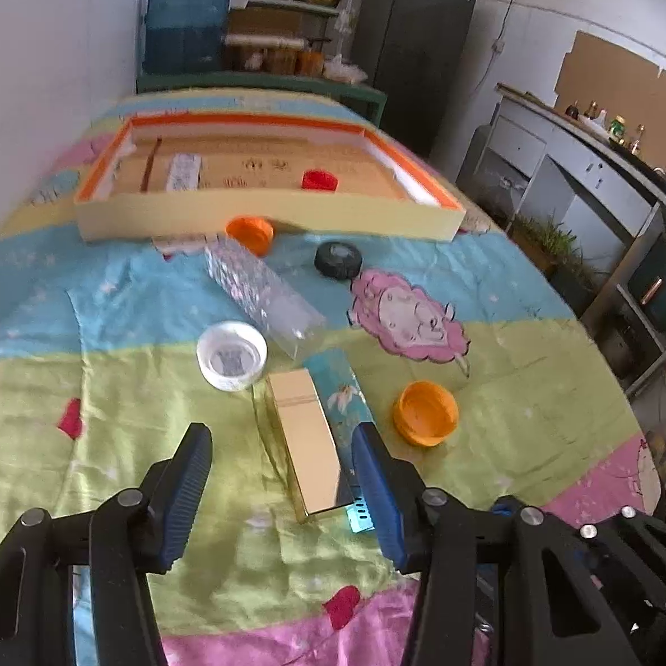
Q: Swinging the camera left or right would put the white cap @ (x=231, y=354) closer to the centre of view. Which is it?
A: left
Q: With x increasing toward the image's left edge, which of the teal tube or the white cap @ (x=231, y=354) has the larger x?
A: the white cap
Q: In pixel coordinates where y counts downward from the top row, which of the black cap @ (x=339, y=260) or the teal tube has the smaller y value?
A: the black cap
